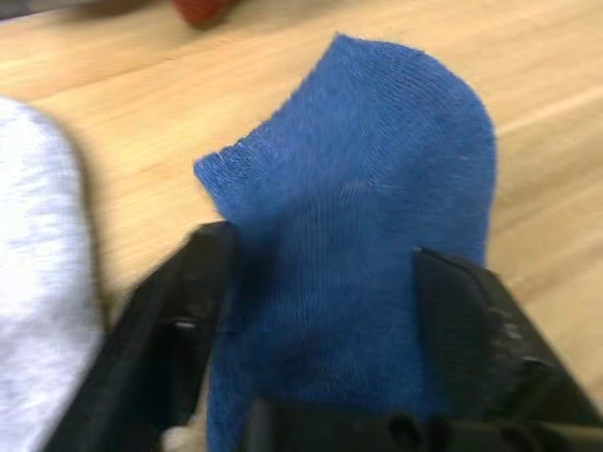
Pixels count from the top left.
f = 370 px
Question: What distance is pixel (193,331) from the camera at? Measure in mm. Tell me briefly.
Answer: The camera is 61mm from pixel (193,331).

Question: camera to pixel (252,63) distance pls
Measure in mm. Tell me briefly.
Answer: Looks like 153mm.

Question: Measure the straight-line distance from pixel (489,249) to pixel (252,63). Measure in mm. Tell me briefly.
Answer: About 116mm apart.

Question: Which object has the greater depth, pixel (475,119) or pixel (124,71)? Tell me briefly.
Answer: Pixel (124,71), by depth.

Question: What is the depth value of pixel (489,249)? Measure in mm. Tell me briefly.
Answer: About 116mm.

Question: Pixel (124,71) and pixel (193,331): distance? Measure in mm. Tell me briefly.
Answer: That's roughly 134mm.

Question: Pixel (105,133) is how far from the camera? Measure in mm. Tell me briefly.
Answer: It's roughly 139mm from the lens.

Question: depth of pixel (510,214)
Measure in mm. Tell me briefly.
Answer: Maybe 121mm.

